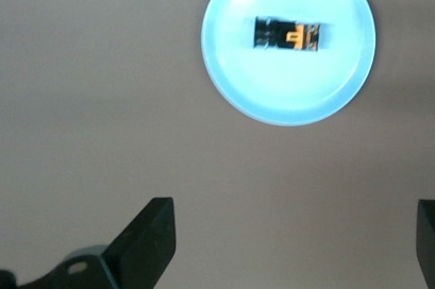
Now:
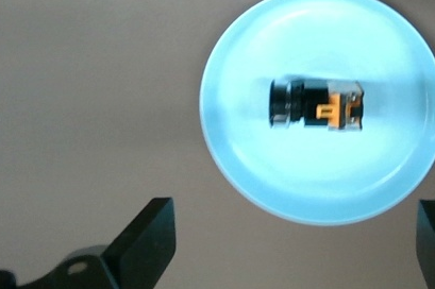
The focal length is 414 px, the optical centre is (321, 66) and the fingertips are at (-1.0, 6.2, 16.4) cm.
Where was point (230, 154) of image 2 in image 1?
[222, 72]
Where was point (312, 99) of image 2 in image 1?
[284, 28]
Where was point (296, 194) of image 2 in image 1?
[269, 102]
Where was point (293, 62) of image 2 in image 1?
[271, 6]
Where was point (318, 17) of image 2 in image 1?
out of view
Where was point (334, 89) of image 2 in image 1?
[299, 22]
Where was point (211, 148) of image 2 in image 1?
[209, 66]
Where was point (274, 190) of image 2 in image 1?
[254, 99]
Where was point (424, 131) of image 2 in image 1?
[360, 58]
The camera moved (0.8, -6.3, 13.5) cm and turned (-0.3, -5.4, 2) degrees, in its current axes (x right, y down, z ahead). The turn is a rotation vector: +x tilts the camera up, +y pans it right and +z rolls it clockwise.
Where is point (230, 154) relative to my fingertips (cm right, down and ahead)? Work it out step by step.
Match in image 1: (222, 72)
Lens distortion: small
Without the rotation = (222, 72) rotated by (0.3, 5.4, -2) degrees = (263, 72)
Parallax in y = 72 - 154 = -82 px
Pixels from centre = 72 - 66 = 6 px
Depth = (focal length · move down - pixels from centre · move ahead) / parallax = (414 · (-6.3) - 6 · 13.5) / (-82) = (-2608.2 - 81) / (-82) = -2689.2 / (-82) = 32.8 cm
Right of the camera = (x - centre x) · depth / focal length = (230 - 321) · 32.8 / 414 = -7.2 cm
Down from the camera = (y - centre y) · depth / focal length = (154 - 66) · 32.8 / 414 = 7.0 cm
Offset = (right, down, depth) - fingertips = (-7.2, 7.0, 32.8) - (-1.0, 6.2, 16.4) = (-6.2, 0.8, 16.4) cm
Between the fingers? no
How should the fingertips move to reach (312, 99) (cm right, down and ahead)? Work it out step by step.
Match in image 1: (284, 28)
Lens distortion: small
Without the rotation = (284, 28) rotated by (0.3, 5.4, -2) degrees = (322, 27)
Parallax in y = 27 - 99 = -72 px
Pixels from centre = 27 - 66 = -39 px
Depth = (focal length · move down - pixels from centre · move ahead) / parallax = (414 · (-6.3) - (-39) · 13.5) / (-72) = (-2608.2 - (-526.5)) / (-72) = -2081.7 / (-72) = 28.9 cm
Right of the camera = (x - centre x) · depth / focal length = (312 - 321) · 28.9 / 414 = -0.6 cm
Down from the camera = (y - centre y) · depth / focal length = (99 - 66) · 28.9 / 414 = 2.3 cm
Offset = (right, down, depth) - fingertips = (-0.6, 2.3, 28.9) - (-1.0, 6.2, 16.4) = (0.4, -3.9, 12.5) cm
Between the fingers? no
